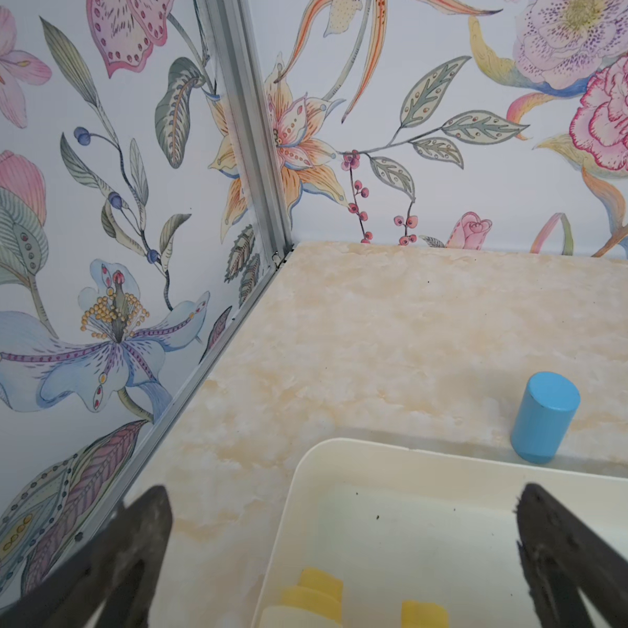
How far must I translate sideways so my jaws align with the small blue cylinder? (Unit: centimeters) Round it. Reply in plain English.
Should be 12 cm right.
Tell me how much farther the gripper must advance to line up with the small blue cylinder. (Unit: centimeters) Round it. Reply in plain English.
Roughly 10 cm ahead of the tips.
